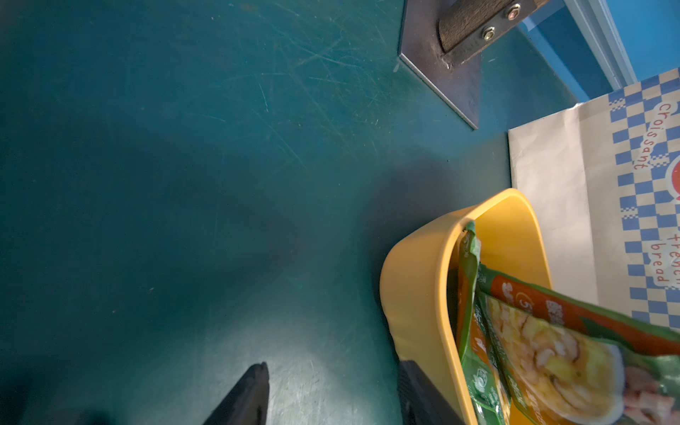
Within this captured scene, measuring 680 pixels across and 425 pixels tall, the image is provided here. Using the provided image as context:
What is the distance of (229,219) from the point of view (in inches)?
5.19

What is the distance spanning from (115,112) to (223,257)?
7.9 centimetres

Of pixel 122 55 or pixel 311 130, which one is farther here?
pixel 311 130

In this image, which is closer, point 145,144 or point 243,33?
point 145,144

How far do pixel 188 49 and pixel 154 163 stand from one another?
0.200 feet

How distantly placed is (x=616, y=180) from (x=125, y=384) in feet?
1.435

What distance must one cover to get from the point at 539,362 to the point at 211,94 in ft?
0.766

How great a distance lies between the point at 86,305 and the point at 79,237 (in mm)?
27

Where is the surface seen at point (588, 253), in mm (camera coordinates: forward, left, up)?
(271, -289, -29)

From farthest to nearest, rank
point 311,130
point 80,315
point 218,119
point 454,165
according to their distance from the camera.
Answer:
point 454,165, point 311,130, point 218,119, point 80,315

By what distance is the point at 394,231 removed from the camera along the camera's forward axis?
198 millimetres

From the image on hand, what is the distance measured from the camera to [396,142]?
0.679 ft

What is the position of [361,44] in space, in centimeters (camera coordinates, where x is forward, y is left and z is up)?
(19.2, -2.0, 13.7)

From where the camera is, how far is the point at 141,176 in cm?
11.3

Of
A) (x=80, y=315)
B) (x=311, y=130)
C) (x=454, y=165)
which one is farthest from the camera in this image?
(x=454, y=165)

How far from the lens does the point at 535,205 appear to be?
0.309 m

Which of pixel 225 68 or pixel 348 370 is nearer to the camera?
pixel 225 68

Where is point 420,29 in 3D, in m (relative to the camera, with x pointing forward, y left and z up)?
(0.230, -0.082, 0.178)

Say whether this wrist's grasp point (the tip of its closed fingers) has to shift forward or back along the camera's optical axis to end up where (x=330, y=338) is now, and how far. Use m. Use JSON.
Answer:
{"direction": "forward", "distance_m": 0.065}

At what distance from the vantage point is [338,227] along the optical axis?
0.556 feet

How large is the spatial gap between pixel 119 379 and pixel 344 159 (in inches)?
6.49

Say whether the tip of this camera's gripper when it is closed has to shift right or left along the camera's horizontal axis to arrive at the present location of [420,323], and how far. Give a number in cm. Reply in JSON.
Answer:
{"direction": "right", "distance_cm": 5.0}

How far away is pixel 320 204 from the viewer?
0.163m

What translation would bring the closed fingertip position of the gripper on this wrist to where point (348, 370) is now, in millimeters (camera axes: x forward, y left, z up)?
(70, -9, -43)

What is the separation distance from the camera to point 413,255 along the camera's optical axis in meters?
0.151

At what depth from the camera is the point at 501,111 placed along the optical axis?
0.317m

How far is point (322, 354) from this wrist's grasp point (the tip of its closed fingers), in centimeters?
6.7
